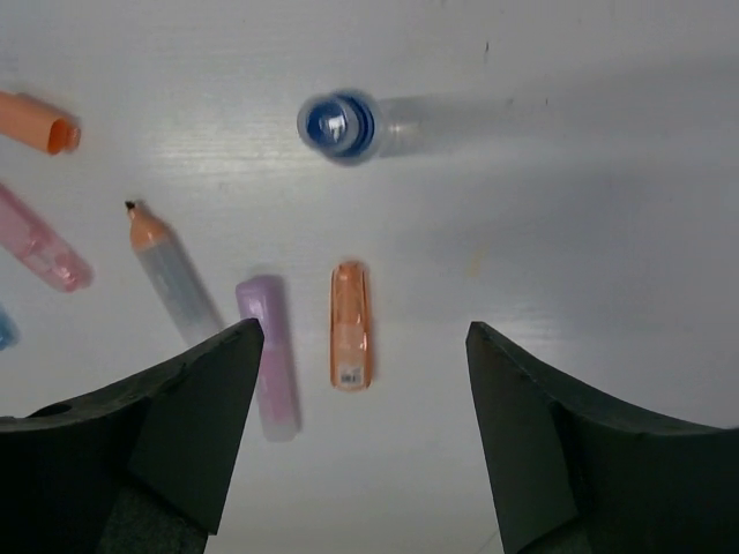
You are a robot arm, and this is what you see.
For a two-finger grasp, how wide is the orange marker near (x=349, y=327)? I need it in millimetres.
26 millimetres.
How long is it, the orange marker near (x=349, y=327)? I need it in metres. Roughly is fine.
0.09 metres.
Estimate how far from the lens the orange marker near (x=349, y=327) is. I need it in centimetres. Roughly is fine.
28 centimetres.
